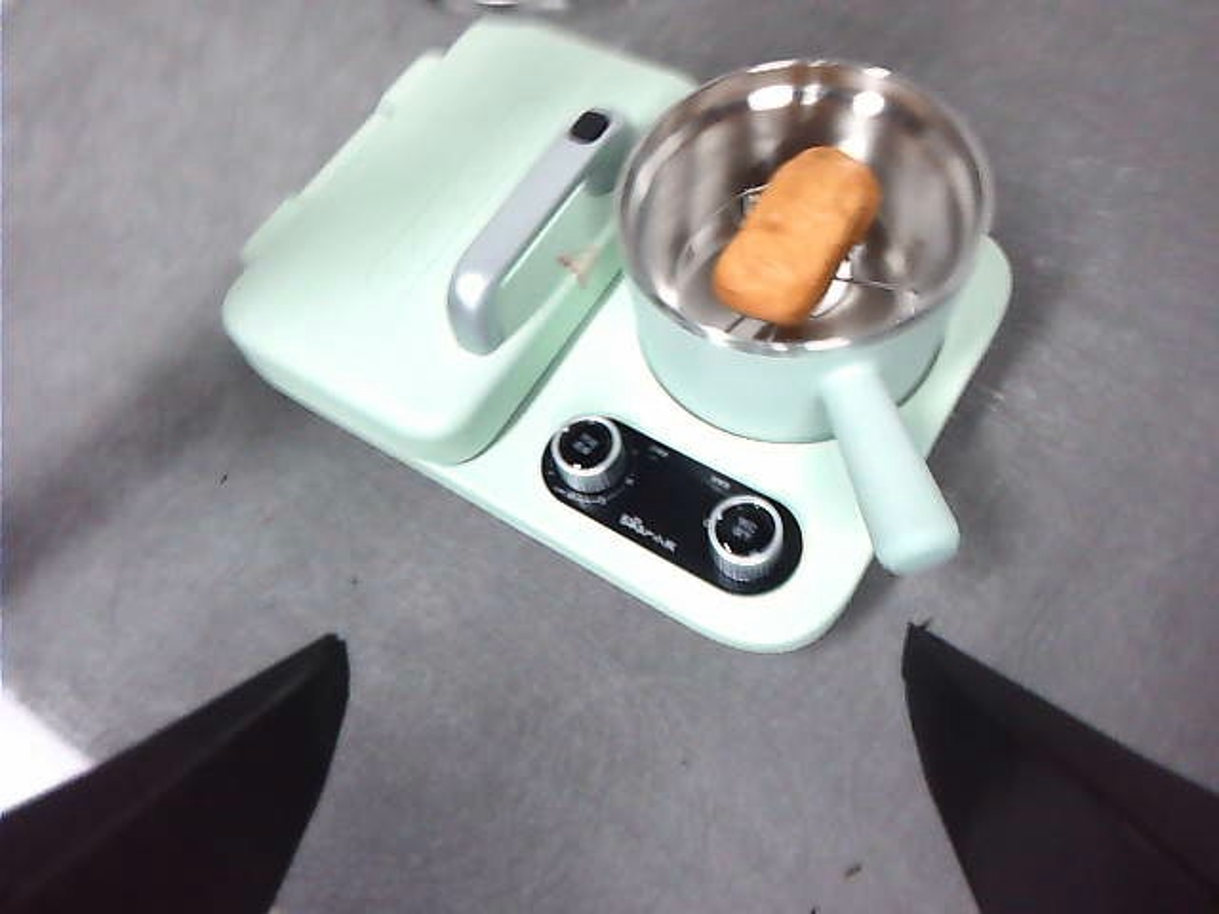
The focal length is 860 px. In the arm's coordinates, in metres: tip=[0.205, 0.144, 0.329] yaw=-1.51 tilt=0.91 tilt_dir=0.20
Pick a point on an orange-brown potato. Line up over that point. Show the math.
Orange-brown potato: at (819, 204)
Where the gripper would land: (742, 862)
Error right in the picture: about 0.056 m
Error up in the picture: about 0.242 m
Picture right, in the arm's axes = (cos(yaw), sin(yaw)) = (cos(-1.51), sin(-1.51)) = (0.061, -0.998)
Picture up, in the arm's axes = (-sin(yaw), cos(yaw)) = (0.998, 0.061)
Move = error right * picture right + error up * picture up = 0.056 * (0.061, -0.998) + 0.242 * (0.998, 0.061) = (0.245, -0.041) m
New position = tip + move = (0.205, 0.144) + (0.245, -0.041) = (0.450, 0.103) m
Distance to move = sqrt(0.245^2 + (-0.041)^2) = 0.248 m
Lined up before moving (within 0.02 m)? 0.248 >= 0.02, so no
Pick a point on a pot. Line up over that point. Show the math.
Pot: at (823, 379)
Where the gripper would land: (742, 862)
Error right in the picture: about 0.050 m
Error up in the picture: about 0.170 m
Picture right, in the arm's axes = (cos(yaw), sin(yaw)) = (cos(-1.51), sin(-1.51)) = (0.061, -0.998)
Picture up, in the arm's axes = (-sin(yaw), cos(yaw)) = (0.998, 0.061)
Move = error right * picture right + error up * picture up = 0.050 * (0.061, -0.998) + 0.170 * (0.998, 0.061) = (0.173, -0.040) m
New position = tip + move = (0.205, 0.144) + (0.173, -0.040) = (0.378, 0.104) m
Distance to move = sqrt(0.173^2 + (-0.040)^2) = 0.178 m
Lined up before moving (within 0.02 m)? 0.178 >= 0.02, so no
